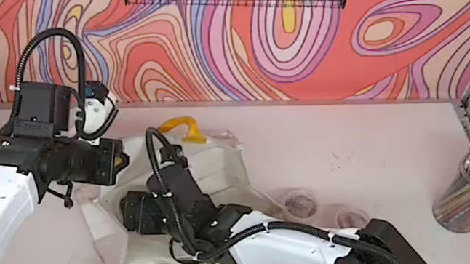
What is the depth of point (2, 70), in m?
1.179
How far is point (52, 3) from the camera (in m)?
1.061
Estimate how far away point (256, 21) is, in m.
1.107
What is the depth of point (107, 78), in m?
1.200
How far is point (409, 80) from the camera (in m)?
1.227
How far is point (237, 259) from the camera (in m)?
0.698
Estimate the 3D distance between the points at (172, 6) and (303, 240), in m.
0.626
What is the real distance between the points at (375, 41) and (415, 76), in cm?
15.4
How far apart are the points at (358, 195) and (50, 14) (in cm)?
72.0
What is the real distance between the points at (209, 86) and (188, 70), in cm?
7.1
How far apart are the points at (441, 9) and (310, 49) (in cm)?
27.2
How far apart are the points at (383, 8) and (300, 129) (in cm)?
31.5
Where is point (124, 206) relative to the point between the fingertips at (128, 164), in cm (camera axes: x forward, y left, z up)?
1.1, 0.8, -6.9
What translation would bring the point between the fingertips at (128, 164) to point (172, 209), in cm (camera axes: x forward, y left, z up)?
-11.3, -7.4, -6.1
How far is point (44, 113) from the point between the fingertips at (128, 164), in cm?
22.3
